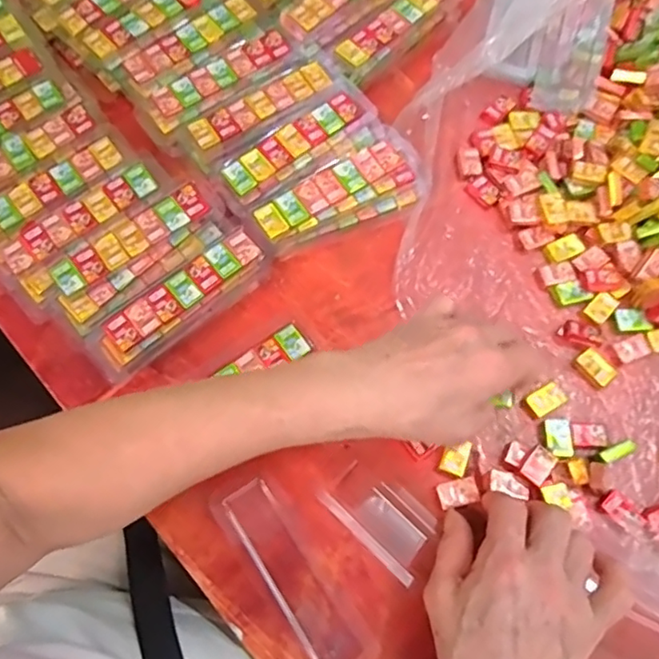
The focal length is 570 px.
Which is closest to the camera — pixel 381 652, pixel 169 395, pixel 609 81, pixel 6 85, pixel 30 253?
pixel 169 395

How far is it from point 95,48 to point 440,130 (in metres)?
0.294

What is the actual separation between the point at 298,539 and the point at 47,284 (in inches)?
9.93

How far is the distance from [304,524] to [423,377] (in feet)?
0.446

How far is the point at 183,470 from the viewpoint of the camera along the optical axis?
293 mm

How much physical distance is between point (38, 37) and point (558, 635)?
58.3 cm

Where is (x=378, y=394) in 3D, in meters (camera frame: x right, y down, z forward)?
(0.026, 0.036, 0.314)

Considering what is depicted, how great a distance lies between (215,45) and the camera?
476mm

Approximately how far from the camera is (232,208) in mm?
418

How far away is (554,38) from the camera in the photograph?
51.4 cm

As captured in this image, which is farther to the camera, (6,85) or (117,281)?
(6,85)

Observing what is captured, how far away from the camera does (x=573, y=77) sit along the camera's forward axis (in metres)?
0.513

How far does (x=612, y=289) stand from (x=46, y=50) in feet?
1.636

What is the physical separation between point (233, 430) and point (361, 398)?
0.071m

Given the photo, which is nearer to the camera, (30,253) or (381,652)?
(381,652)

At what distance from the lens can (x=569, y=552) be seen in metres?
0.335

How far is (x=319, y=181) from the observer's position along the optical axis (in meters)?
0.432

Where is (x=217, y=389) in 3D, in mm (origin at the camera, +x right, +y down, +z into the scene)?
(-62, 34, 312)

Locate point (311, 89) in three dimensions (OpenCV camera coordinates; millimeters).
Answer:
(-16, -192, 465)

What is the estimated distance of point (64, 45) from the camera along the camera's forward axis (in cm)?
50.0

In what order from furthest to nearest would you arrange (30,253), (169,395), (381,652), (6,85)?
(6,85), (30,253), (381,652), (169,395)

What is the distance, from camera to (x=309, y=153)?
1.464ft

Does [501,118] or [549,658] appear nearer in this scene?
[549,658]
